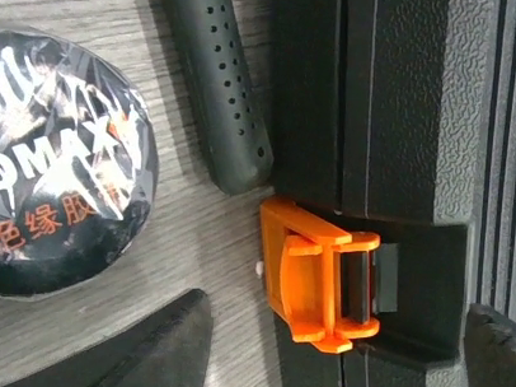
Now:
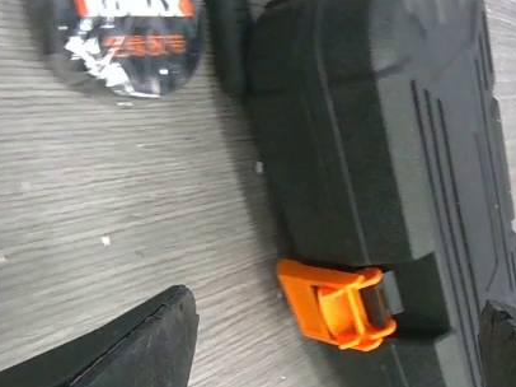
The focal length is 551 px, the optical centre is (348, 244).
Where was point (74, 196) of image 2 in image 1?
out of view
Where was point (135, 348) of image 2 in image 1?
on the gripper
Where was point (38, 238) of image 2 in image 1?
out of view
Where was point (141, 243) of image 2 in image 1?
out of view
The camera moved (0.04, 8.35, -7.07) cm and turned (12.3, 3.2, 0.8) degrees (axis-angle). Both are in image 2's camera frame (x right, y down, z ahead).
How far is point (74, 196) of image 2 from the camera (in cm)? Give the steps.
In image 1: out of view, so can't triangulate
Estimated depth ≈ 18.3 cm
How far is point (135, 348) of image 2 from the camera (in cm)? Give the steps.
In image 1: it moves with the camera, so can't triangulate
Estimated depth ≈ 10.6 cm
